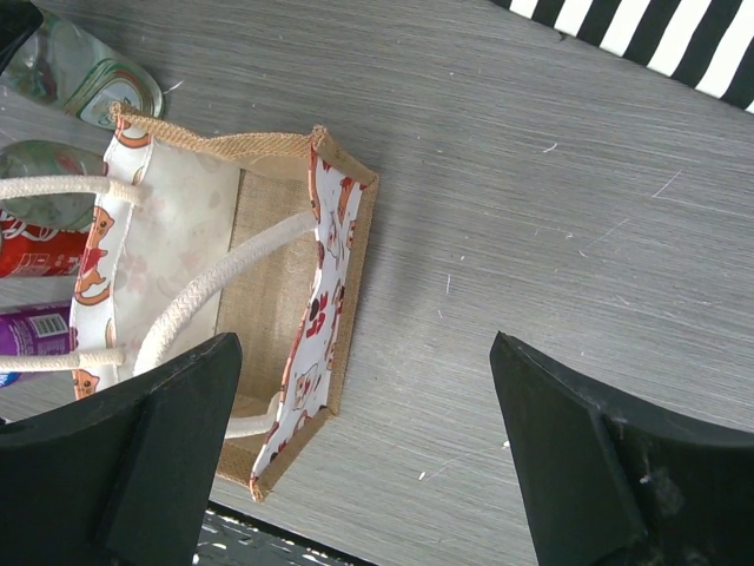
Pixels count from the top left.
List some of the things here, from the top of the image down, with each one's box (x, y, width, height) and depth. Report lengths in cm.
- clear green bottle: [0, 0, 164, 130]; 31.5 cm
- burlap tote bag: [0, 105, 378, 396]; 20.8 cm
- clear green bottle: [0, 140, 104, 90]; 31.8 cm
- red soda can: [0, 209, 88, 68]; 35.4 cm
- purple can: [0, 301, 71, 87]; 37.9 cm

